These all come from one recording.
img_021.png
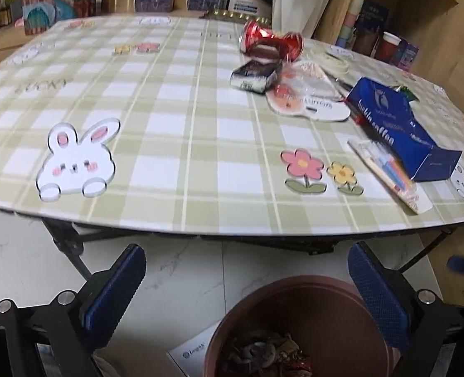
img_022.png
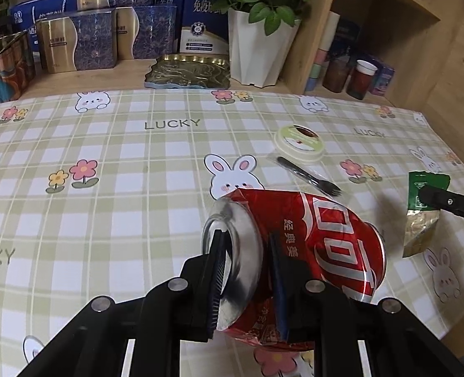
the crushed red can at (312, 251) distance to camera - 12.4 cm
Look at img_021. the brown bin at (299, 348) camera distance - 44.1 cm
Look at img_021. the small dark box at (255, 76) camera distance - 27.6 cm
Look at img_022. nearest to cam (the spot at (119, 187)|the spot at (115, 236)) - the spot at (115, 236)
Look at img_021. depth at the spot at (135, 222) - 15.9 cm
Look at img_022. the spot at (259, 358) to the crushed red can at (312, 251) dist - 13.9 cm
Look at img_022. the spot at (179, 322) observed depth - 6.7 cm
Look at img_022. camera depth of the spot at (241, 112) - 45.5 cm
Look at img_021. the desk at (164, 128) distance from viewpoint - 22.5 cm
